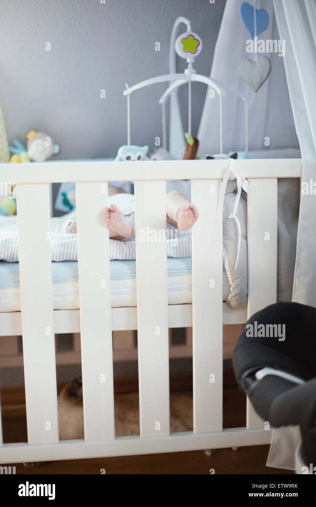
Give the depth of the surface at x=75, y=433 relative to the camera. I need it in m.

1.4 meters

In terms of depth, which comes first from the camera: the white fabric tie at pixel x=240, y=185 or the owl plush toy at pixel x=131, y=153?

The white fabric tie

Measured from the camera, is the crib slat at pixel x=37, y=313 farther than the grey plush heart at pixel x=255, y=71?

No

From where this photo was taken, how far away is the surface at x=94, y=312? I need it in m.

1.2 meters

Let me know the depth of the surface at x=131, y=154. I need it in m.

1.7 meters

